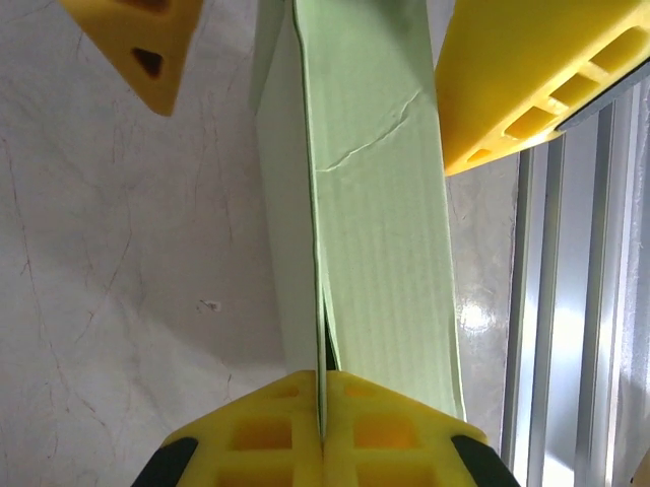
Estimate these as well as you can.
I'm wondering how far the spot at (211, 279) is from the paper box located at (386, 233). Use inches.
5.0
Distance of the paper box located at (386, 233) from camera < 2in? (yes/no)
no
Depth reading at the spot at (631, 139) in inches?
9.0
